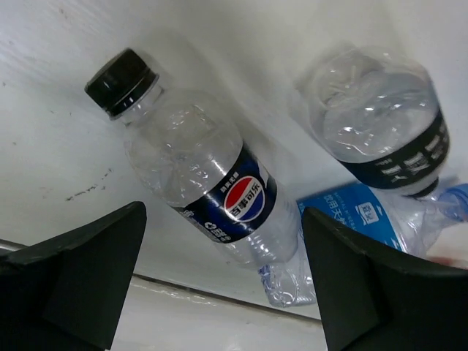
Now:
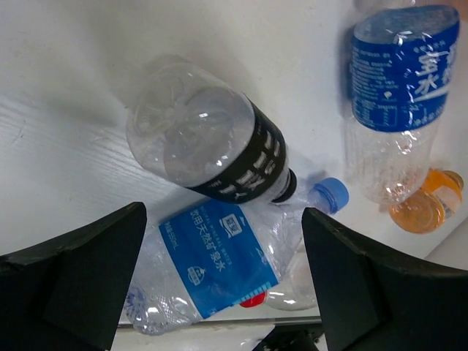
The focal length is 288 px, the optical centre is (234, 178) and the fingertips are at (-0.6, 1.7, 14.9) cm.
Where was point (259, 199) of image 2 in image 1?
[412, 187]
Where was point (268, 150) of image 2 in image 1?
[441, 134]
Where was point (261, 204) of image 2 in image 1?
[399, 196]
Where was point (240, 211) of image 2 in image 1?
[376, 201]
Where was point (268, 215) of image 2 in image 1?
[407, 208]
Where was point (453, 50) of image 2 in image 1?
out of view
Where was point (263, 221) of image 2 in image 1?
[401, 214]
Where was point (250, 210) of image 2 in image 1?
[388, 200]
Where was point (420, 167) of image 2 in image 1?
out of view
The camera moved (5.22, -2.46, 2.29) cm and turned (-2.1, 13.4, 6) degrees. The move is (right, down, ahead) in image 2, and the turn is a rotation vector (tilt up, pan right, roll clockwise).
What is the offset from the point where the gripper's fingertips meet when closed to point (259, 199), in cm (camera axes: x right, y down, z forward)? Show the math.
In image 1: (412, 187)
Lens distortion: small
Corrected for the turn = (412, 187) rotated by (2.1, -13.4, -6) degrees = (329, 163)
Parallax in x = 329 - 259 = 70 px
Pixels from centre = 329 - 234 = 95 px
Depth = (focal length * move right - pixels from centre * move ahead) / parallax = (288 * 5.22 - 95 * 2.29) / 70 = (1503.36 - 217.55) / 70 = 1285.81 / 70 = 18.4 cm
Right of the camera = (x - centre x) * depth / focal length = (259 - 234) * 18.4 / 288 = 1.6 cm
Down from the camera = (y - centre y) * depth / focal length = (199 - 178) * 18.4 / 288 = 1.3 cm
From the fingertips = (right, down, depth) - fingertips = (1.6, 1.3, 18.4) - (-0.6, 1.7, 14.9) = (2.2, -0.4, 3.5) cm
Between the fingers? no
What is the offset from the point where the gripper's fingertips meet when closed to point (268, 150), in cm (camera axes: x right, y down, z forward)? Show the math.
In image 1: (441, 134)
Lens distortion: small
Corrected for the turn = (441, 134) rotated by (2.1, -13.4, -6) degrees = (348, 113)
Parallax in x = 348 - 268 = 80 px
Pixels from centre = 348 - 234 = 114 px
Depth = (focal length * move right - pixels from centre * move ahead) / parallax = (288 * 5.22 - 114 * 2.29) / 80 = (1503.36 - 261.06) / 80 = 1242.3 / 80 = 15.5 cm
Right of the camera = (x - centre x) * depth / focal length = (268 - 234) * 15.5 / 288 = 1.8 cm
Down from the camera = (y - centre y) * depth / focal length = (150 - 178) * 15.5 / 288 = -1.5 cm
From the fingertips = (right, down, depth) - fingertips = (1.8, -1.5, 15.5) - (-0.6, 1.7, 14.9) = (2.4, -3.2, 0.6) cm
Between the fingers? no
